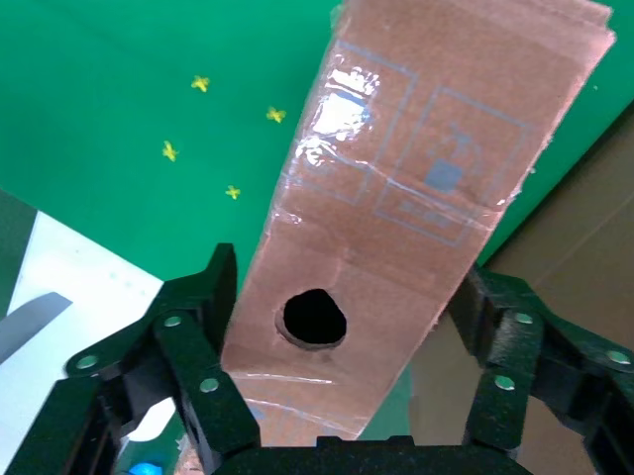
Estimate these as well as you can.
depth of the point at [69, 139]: 363mm
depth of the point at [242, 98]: 322mm
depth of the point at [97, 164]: 369mm
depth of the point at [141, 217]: 387mm
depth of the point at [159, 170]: 362mm
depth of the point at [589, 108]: 288mm
